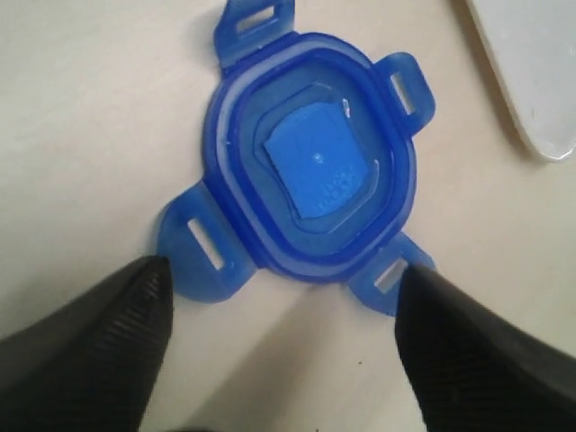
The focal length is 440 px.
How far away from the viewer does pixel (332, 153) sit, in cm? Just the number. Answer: 16
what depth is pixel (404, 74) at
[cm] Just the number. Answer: 18
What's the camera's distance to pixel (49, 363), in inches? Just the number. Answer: 3
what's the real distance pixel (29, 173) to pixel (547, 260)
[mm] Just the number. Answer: 226
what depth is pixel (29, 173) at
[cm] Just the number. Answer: 11
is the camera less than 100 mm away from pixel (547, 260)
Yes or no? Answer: no
